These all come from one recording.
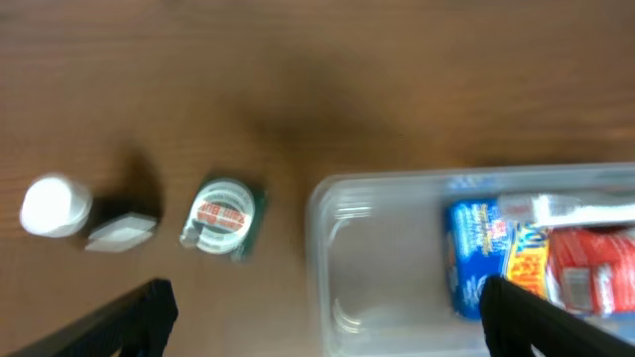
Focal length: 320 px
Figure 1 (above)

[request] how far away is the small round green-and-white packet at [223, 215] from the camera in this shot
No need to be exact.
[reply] about 29 centimetres
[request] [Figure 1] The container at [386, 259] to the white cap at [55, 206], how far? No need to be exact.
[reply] about 26 centimetres
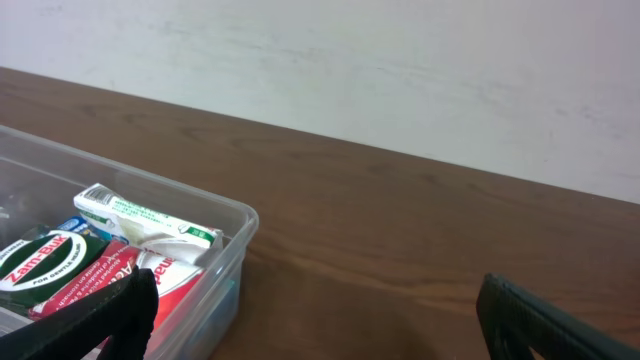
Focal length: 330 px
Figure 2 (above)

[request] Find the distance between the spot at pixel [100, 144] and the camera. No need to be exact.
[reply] about 48 centimetres
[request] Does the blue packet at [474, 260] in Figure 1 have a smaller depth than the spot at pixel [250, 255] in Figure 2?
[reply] yes
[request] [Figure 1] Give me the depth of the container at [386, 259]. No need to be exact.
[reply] about 31 centimetres
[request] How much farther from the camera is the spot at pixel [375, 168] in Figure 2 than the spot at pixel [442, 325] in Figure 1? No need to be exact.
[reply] 24 centimetres
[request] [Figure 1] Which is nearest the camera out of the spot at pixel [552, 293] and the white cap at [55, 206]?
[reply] the white cap at [55, 206]
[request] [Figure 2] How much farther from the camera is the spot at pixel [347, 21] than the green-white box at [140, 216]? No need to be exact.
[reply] about 28 centimetres
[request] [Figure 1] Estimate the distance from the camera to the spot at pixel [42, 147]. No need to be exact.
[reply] about 32 centimetres
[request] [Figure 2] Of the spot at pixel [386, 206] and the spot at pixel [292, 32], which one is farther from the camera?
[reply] the spot at pixel [292, 32]
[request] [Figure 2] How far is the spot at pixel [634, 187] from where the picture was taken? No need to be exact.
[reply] about 55 centimetres
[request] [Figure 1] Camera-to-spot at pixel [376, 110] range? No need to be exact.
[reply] about 34 centimetres
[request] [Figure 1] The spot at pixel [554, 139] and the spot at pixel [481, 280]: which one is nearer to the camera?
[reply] the spot at pixel [481, 280]
